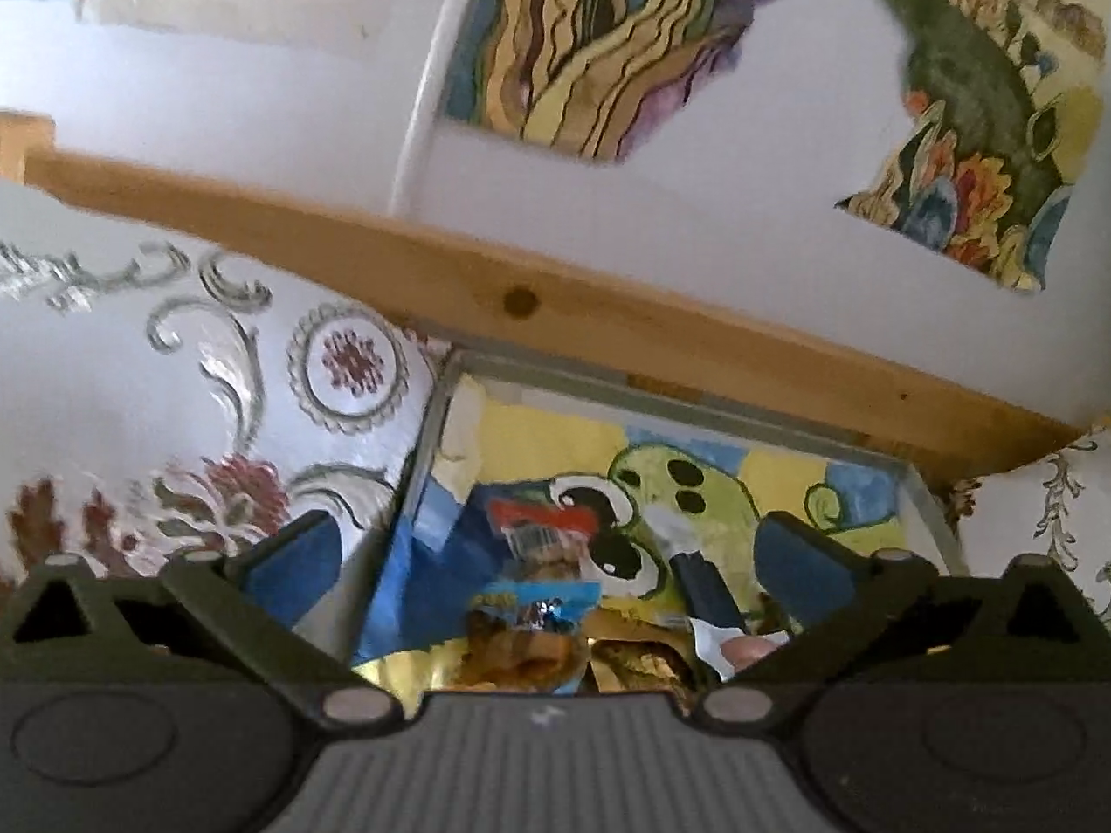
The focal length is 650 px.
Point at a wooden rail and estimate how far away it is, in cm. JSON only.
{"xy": [631, 313], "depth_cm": 39.7}
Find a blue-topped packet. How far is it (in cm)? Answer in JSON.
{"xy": [535, 615], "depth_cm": 25.9}
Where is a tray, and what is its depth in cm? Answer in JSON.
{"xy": [446, 426], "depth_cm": 36.8}
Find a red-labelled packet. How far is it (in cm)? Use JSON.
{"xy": [544, 526], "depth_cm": 33.0}
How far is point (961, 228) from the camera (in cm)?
44.5
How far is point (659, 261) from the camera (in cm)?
45.2
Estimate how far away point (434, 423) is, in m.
0.348
